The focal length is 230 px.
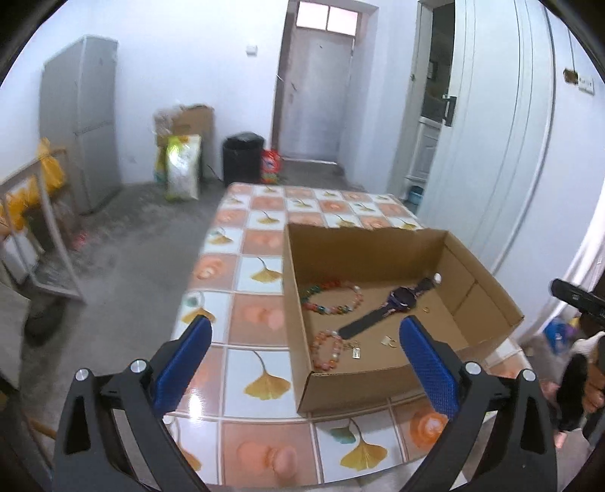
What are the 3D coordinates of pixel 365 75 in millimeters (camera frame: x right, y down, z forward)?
(615, -1784, 1749)

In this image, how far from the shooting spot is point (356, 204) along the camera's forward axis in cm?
68.6

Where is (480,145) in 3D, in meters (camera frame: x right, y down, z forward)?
(0.828, -0.511, 0.760)

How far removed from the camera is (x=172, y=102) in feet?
4.830

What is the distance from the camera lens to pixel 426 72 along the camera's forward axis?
3.949 ft

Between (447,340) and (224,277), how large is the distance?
373 millimetres

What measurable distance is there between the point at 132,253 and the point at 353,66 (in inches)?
113.69

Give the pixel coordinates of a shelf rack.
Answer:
(34, 212)

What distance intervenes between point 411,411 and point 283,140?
2974mm

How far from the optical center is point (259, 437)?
0.580 feet

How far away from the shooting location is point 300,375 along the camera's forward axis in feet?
0.606

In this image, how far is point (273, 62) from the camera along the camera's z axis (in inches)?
58.31

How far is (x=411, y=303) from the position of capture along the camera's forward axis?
0.345 m

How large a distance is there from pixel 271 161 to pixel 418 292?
183.1 cm

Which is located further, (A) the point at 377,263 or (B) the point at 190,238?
(B) the point at 190,238

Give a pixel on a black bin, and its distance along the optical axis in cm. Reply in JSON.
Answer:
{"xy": [242, 159], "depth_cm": 163.3}

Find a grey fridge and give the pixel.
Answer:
[81,128]

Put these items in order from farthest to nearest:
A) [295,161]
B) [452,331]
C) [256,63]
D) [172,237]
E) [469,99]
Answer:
[295,161] → [256,63] → [172,237] → [469,99] → [452,331]

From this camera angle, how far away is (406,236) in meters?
0.356

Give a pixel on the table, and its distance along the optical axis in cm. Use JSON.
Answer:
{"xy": [261, 382], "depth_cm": 23.1}

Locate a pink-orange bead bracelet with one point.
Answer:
(327, 350)

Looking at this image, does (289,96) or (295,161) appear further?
(295,161)

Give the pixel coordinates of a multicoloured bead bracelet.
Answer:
(333, 299)
